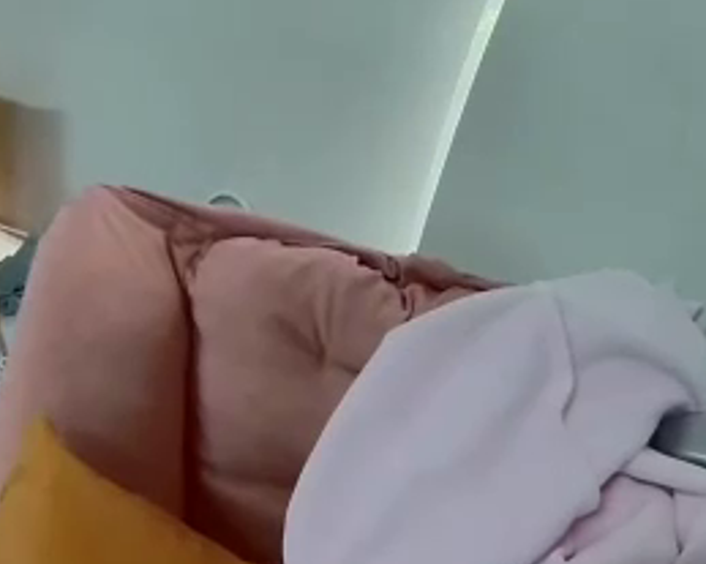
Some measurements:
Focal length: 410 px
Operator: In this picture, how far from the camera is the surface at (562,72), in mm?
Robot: roughly 486 millimetres
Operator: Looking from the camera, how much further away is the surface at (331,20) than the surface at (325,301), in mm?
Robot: roughly 262 millimetres
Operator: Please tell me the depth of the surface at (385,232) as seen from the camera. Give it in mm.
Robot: roughly 681 millimetres
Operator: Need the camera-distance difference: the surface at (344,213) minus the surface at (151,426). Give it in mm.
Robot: roughly 369 millimetres
